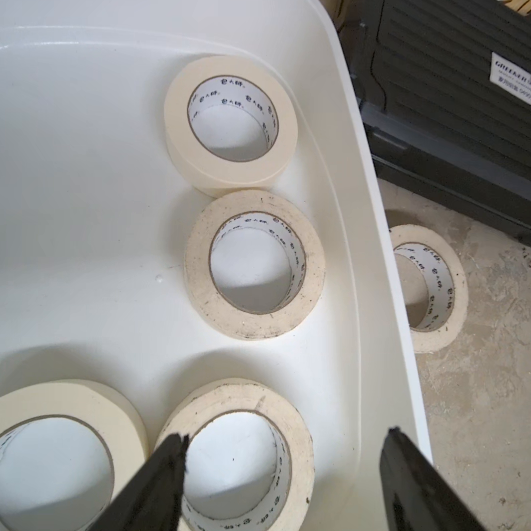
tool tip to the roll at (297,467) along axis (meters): 0.095
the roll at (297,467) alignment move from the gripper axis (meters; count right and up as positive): [0.005, -0.148]
